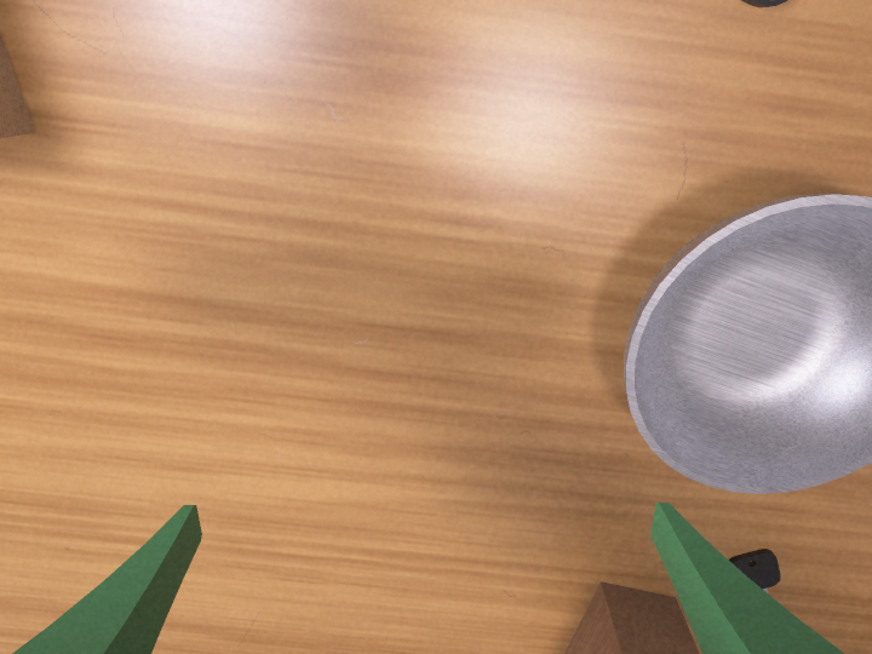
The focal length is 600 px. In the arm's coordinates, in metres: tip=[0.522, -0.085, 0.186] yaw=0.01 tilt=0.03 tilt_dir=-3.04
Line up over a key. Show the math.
Key: pixel (758, 567)
Where the gripper would land: (436, 310)
Error right in the picture ≈ 0.156 m
Error up in the picture ≈ -0.132 m
Picture right, in the arm's axes = (cos(yaw), sin(yaw)) = (cos(0.01), sin(0.01)) = (1.000, 0.010)
Picture up, in the arm's axes = (-sin(yaw), cos(yaw)) = (-0.010, 1.000)
Move = error right × picture right + error up × picture up = 0.156 × (1.000, 0.010) + (-0.132) × (-0.010, 1.000) = (0.157, -0.130) m
Goal = tip + move = (0.522, -0.085) + (0.157, -0.130) = (0.679, -0.215) m
Distance to move = √(0.157² + (-0.130)²) = 0.204 m
Lined up already (within 0.02 m)? 0.204 ≥ 0.02, so no
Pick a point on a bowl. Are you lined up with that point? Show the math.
Bowl: pixel (761, 348)
Where the gripper would land: (436, 310)
Error right in the picture ≈ 0.131 m
Error up in the picture ≈ -0.013 m
Picture right, in the arm's axes = (cos(yaw), sin(yaw)) = (cos(0.01), sin(0.01)) = (1.000, 0.010)
Picture up, in the arm's axes = (-sin(yaw), cos(yaw)) = (-0.010, 1.000)
Move = error right × picture right + error up × picture up = 0.131 × (1.000, 0.010) + (-0.013) × (-0.010, 1.000) = (0.131, -0.012) m
Goal = tip + move = (0.522, -0.085) + (0.131, -0.012) = (0.653, -0.097) m
Distance to move = √(0.131² + (-0.012)²) = 0.132 m
Lined up (within 0.02 m)? 0.132 ≥ 0.02, so no
